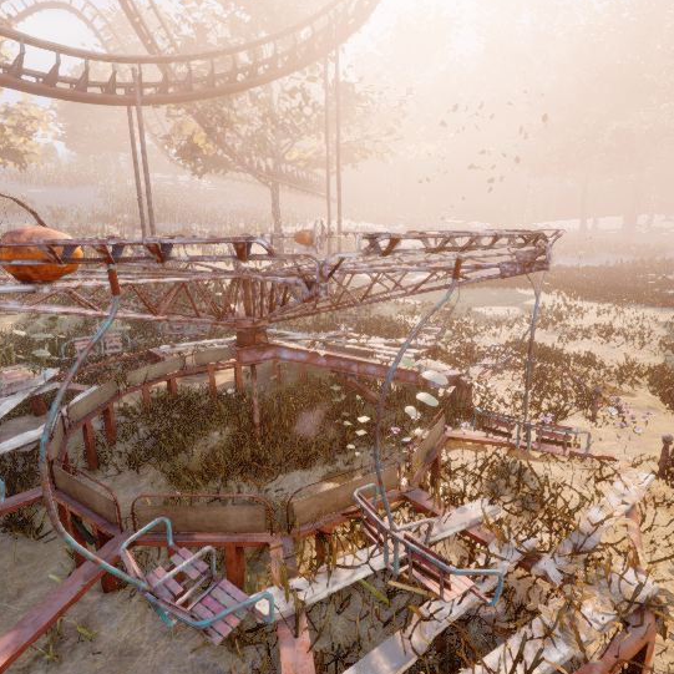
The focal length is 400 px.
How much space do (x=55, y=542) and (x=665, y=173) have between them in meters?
93.5

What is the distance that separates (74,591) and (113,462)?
13.7 ft

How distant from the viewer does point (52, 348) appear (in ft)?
49.8

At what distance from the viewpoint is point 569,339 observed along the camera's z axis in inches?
566

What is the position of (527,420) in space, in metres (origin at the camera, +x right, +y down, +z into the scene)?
(2.42, 1.05, 5.11)

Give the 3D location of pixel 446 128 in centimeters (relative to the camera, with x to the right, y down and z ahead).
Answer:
(1498, -2852, 5349)

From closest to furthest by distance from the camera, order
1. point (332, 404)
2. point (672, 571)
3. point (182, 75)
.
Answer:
point (672, 571) → point (332, 404) → point (182, 75)

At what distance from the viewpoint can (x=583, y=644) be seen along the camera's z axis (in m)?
3.37

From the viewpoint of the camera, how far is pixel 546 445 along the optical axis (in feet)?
17.1

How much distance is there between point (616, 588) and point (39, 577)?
710 cm

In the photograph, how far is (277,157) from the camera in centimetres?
2801

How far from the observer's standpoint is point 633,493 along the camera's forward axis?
520 centimetres

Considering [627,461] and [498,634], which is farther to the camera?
[627,461]

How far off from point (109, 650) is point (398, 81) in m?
63.9

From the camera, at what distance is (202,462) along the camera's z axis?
7443 millimetres

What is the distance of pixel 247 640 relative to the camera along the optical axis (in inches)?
166

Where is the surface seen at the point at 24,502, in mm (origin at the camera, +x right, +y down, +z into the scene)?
(-4116, 2170, 5324)

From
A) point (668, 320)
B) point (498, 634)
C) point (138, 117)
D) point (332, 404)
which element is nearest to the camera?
point (498, 634)

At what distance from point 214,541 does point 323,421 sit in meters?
4.32

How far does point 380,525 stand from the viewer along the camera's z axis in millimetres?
3374

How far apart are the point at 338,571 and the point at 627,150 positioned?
59.1 meters

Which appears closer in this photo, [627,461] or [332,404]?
[627,461]

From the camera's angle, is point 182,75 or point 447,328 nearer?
point 447,328
